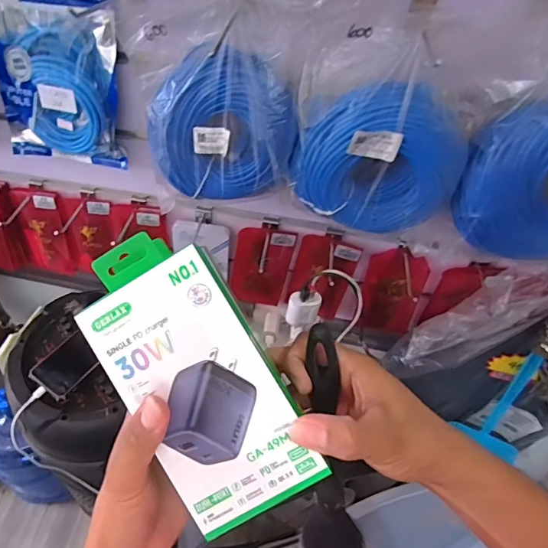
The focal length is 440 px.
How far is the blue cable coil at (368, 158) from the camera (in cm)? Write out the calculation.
Edges: (293, 155), (468, 154)
Actual size ≈ 18.7 cm
Size in pixels = √((468 − 293)² + (155 − 154)²) = 175 px
Depth = focal length × actual size ÷ size in pixels = 440 × 18.7 ÷ 175 = 47.0 cm
